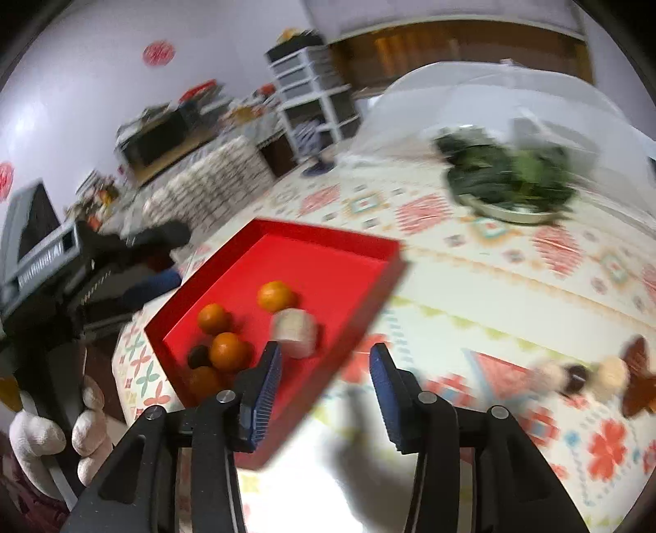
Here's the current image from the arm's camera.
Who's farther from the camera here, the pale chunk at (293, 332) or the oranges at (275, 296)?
the oranges
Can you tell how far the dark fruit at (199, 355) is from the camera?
about 0.222 m
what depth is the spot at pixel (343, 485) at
about 0.129 m
